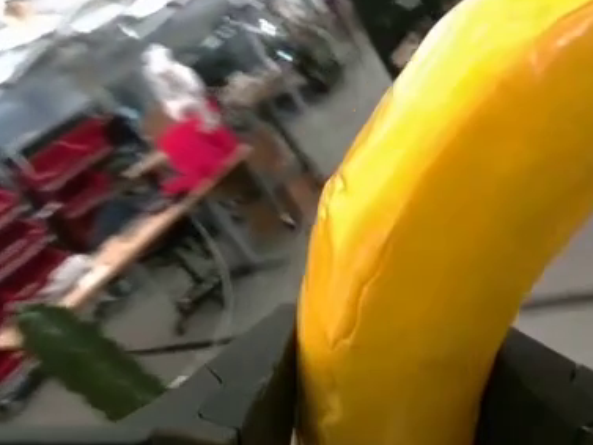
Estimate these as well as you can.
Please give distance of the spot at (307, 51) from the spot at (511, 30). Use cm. 531.1
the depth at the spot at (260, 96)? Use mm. 3859
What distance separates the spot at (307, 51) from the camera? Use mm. 5103
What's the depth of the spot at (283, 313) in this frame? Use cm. 9.8
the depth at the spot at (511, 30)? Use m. 0.065
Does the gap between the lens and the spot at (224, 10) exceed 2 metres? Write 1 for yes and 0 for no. 1
